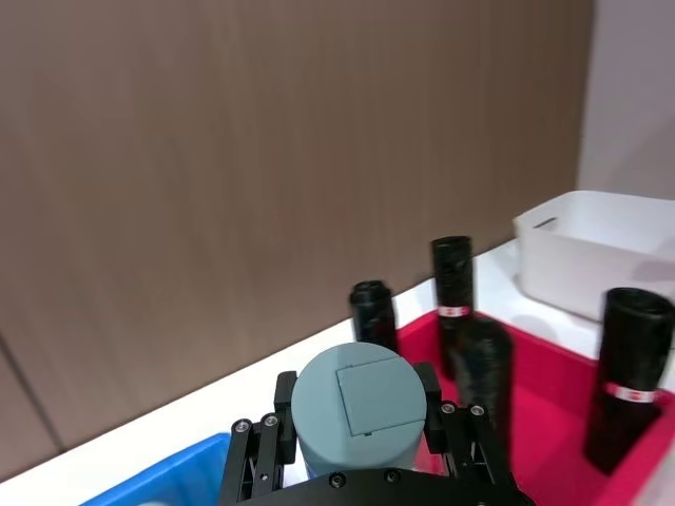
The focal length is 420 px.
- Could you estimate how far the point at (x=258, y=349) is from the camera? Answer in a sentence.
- The point at (x=258, y=349) sits 562 mm from the camera.
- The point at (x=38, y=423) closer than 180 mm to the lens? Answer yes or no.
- no
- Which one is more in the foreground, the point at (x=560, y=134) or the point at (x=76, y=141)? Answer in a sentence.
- Of the two, the point at (x=560, y=134) and the point at (x=76, y=141), the one nearest the camera is the point at (x=76, y=141).
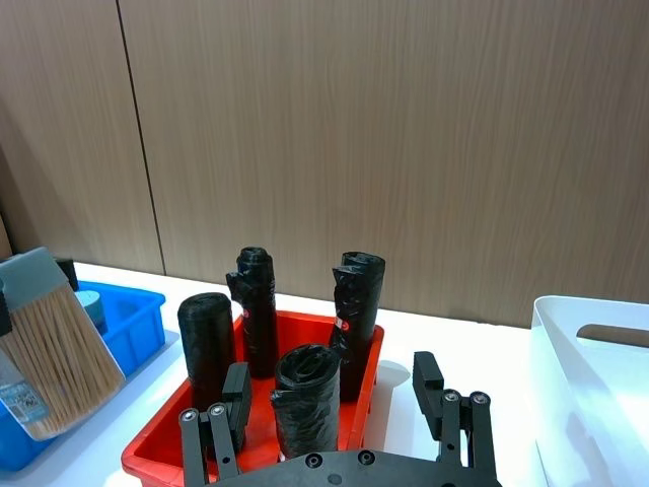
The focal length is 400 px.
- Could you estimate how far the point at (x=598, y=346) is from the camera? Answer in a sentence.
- The point at (x=598, y=346) sits 536 mm from the camera.
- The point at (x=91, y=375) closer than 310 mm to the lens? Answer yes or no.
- yes
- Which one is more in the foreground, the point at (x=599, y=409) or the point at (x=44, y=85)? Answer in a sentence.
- Of the two, the point at (x=599, y=409) and the point at (x=44, y=85), the one nearest the camera is the point at (x=599, y=409).
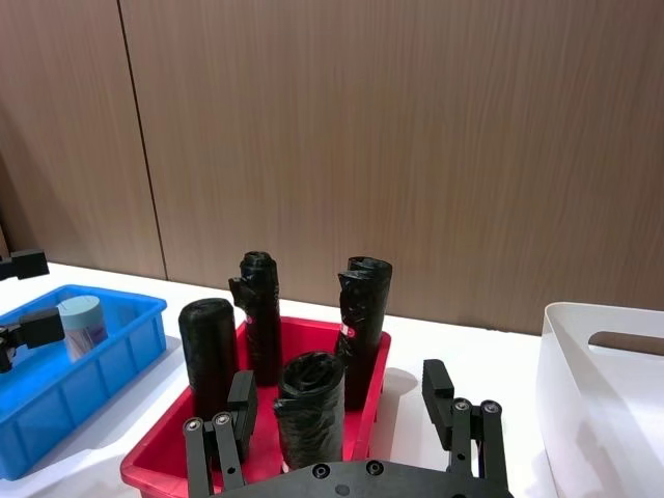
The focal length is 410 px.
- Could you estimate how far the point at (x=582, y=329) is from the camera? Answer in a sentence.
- The point at (x=582, y=329) sits 439 mm from the camera.
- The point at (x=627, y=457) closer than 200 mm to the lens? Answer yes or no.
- no
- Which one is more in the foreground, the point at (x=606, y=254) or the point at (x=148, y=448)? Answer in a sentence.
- Of the two, the point at (x=606, y=254) and the point at (x=148, y=448), the one nearest the camera is the point at (x=148, y=448).
